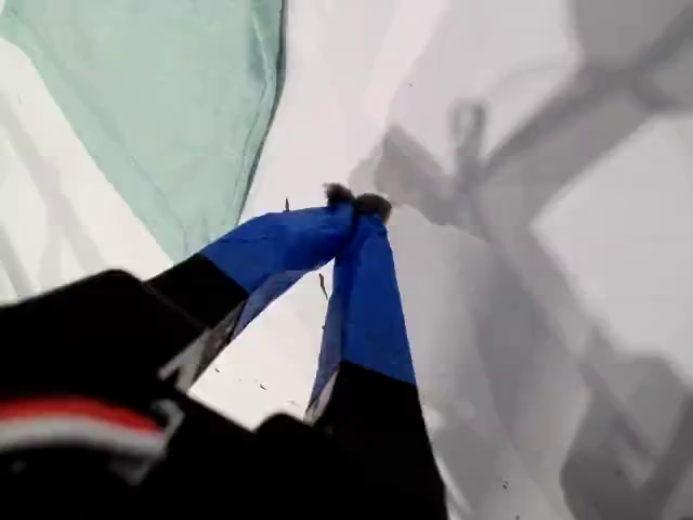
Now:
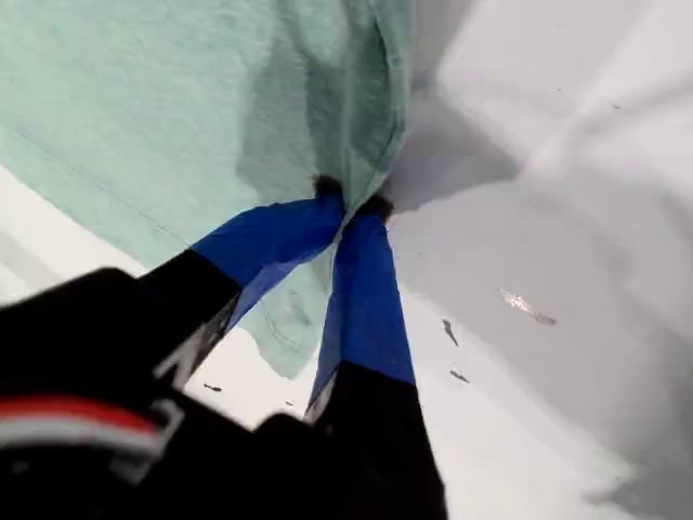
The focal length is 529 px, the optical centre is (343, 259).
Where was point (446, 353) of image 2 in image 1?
[306, 299]
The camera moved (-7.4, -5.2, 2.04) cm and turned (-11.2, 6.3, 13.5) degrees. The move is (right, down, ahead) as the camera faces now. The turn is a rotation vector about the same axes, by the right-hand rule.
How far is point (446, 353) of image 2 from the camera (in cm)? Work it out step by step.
Match in image 1: (306, 299)
Lens distortion: small
Without the rotation = (306, 299) rotated by (11.2, -6.3, -13.5) degrees = (245, 211)
Parallax in x = 245 - 446 = -201 px
Pixels from centre = 245 - 343 = -98 px
Depth = (focal length * move right - pixels from centre * move ahead) / parallax = (529 * (-7.4) - (-98) * 2.04) / (-201) = (-3914.6 - (-199.92)) / (-201) = -3714.68 / (-201) = 18.5 cm
